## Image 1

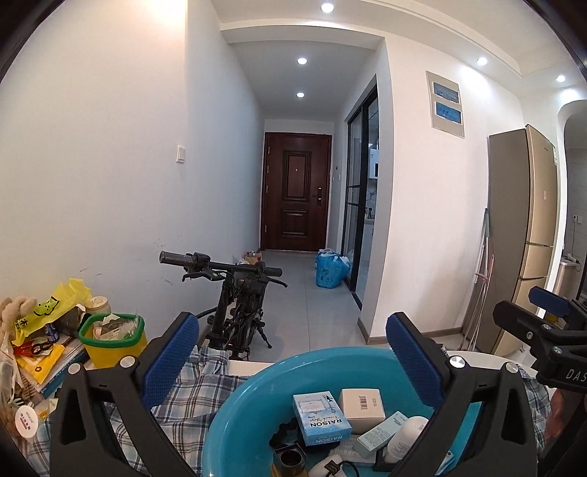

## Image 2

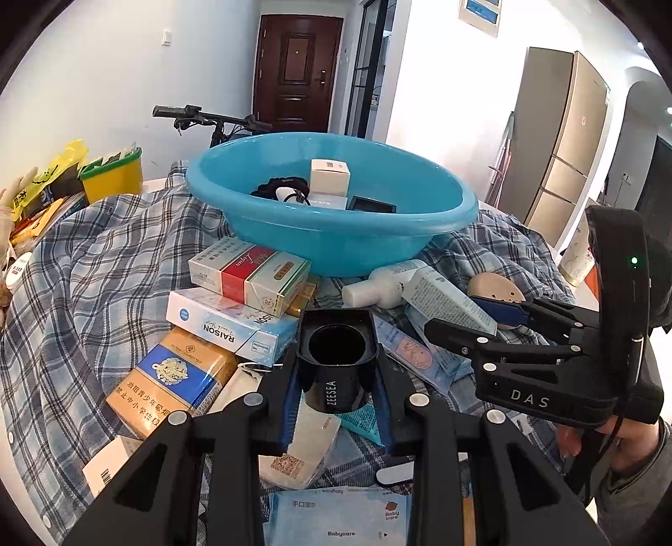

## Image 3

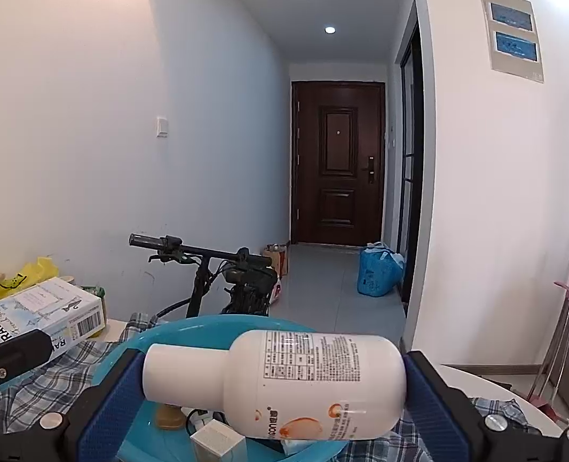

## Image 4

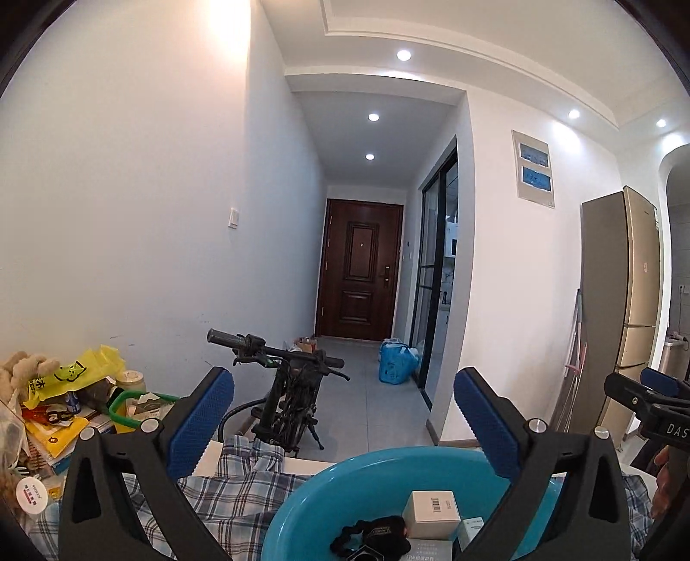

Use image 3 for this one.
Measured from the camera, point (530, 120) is 123.4 centimeters away.
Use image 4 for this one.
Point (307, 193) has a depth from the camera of 268.1 centimeters.
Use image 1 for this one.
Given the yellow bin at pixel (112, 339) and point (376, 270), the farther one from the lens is point (376, 270).
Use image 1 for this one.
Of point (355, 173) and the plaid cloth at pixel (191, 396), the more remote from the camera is point (355, 173).
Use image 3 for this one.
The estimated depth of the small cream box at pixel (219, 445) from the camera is 29.8 centimeters.
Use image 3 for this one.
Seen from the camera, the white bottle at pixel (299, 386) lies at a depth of 9.0 centimeters.
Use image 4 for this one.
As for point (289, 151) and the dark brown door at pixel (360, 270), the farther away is the dark brown door at pixel (360, 270).
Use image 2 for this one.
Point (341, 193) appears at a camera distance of 37.5 centimeters.
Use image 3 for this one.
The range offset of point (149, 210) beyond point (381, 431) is 130.1 centimeters.
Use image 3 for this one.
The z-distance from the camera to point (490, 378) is 147.2 centimeters.
